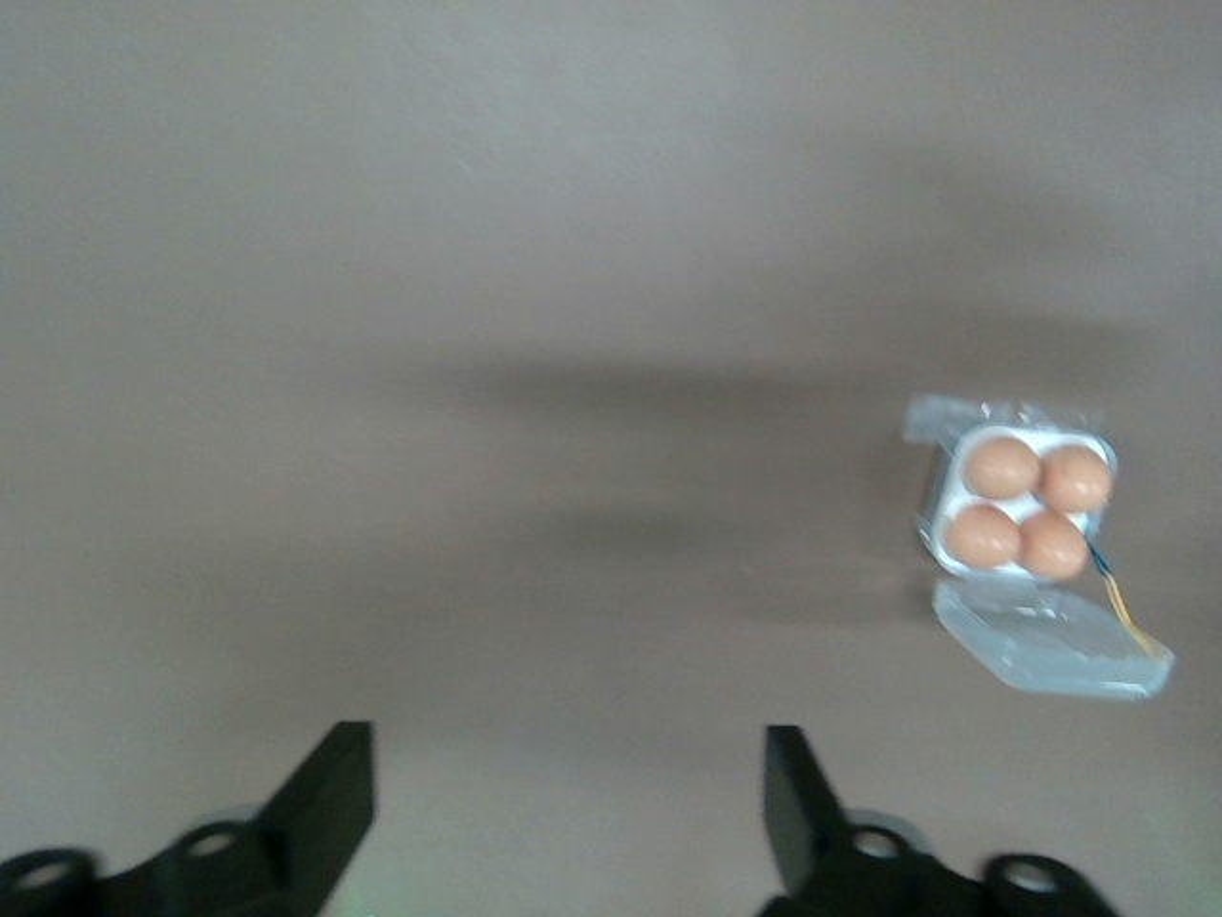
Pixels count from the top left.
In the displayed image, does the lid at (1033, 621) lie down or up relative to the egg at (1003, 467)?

down

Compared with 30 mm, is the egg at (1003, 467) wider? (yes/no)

yes

